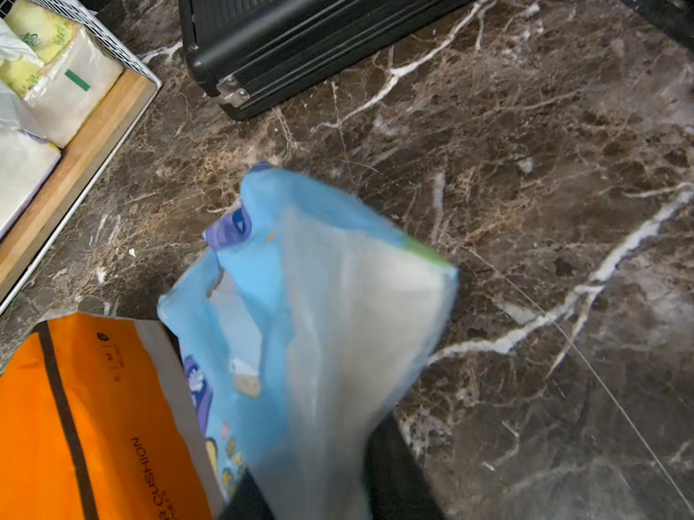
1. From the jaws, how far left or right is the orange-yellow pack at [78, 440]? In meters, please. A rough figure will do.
Maybe 0.10 meters left.
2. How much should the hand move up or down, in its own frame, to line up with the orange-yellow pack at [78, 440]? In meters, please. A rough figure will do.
Shift 0.05 meters down.
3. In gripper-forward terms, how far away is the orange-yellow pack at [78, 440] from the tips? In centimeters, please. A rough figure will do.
Approximately 2 centimeters.
